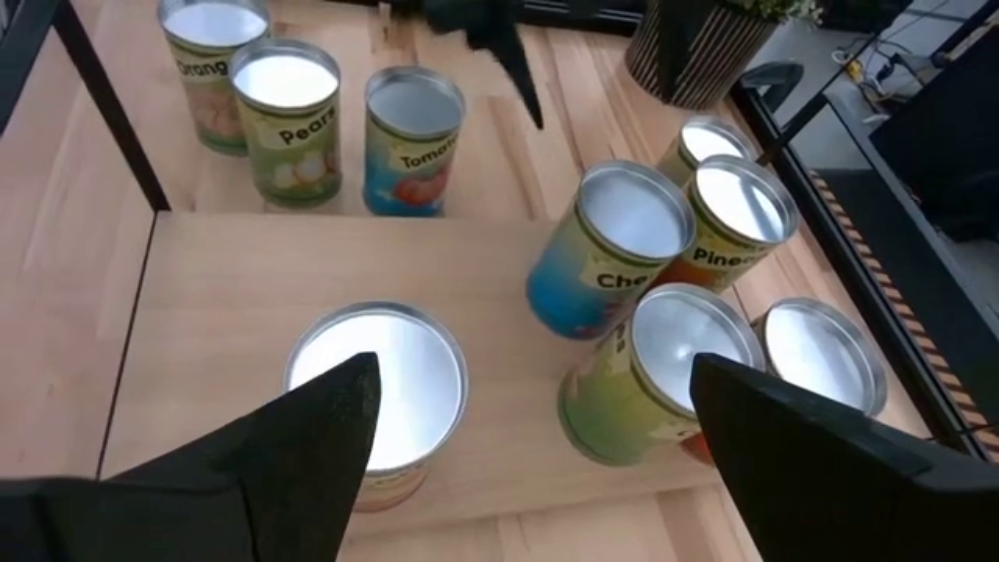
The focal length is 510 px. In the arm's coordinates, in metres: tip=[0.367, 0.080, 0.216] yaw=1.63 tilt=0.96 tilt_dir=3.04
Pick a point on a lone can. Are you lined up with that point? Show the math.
Lone can: pixel (419, 387)
Where the gripper would land if it went straight down: (436, 513)
Gap right in the picture ~ -0.021 m
Gap up in the picture ~ 0.029 m
Picture right, in the arm's axes = (cos(yaw), sin(yaw)) = (cos(1.63), sin(1.63)) = (-0.059, 0.998)
Picture up, in the arm's axes = (-sin(yaw), cos(yaw)) = (-0.998, -0.059)
Move = gap right * picture right + gap up * picture up = -0.021 * (-0.059, 0.998) + 0.029 * (-0.998, -0.059) = (-0.028, -0.023) m
Goal = tip + move = (0.367, 0.080) + (-0.028, -0.023) = (0.339, 0.057) m
Length of the move = sqrt((-0.028)**2 + (-0.023)**2) = 0.036 m
Lined up (within 0.02 m)? 0.036 >= 0.02, so no
